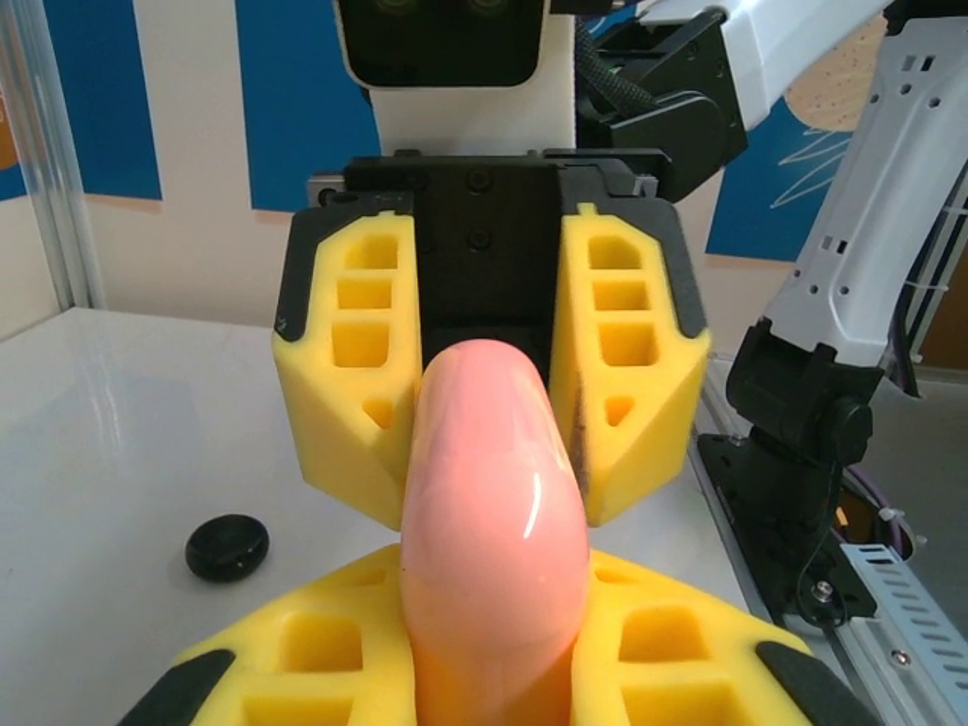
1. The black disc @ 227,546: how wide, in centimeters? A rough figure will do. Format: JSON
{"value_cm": 5}
